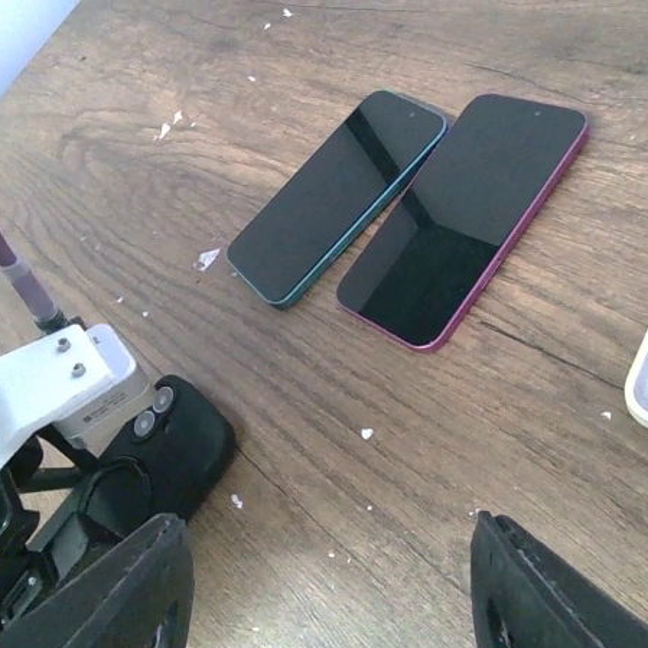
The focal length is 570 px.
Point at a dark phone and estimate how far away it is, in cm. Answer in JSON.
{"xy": [365, 162], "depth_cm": 33.6}
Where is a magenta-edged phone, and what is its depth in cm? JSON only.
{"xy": [504, 155], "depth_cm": 29.1}
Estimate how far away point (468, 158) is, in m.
0.302
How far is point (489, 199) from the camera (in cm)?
28.5
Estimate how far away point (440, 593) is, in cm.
22.8
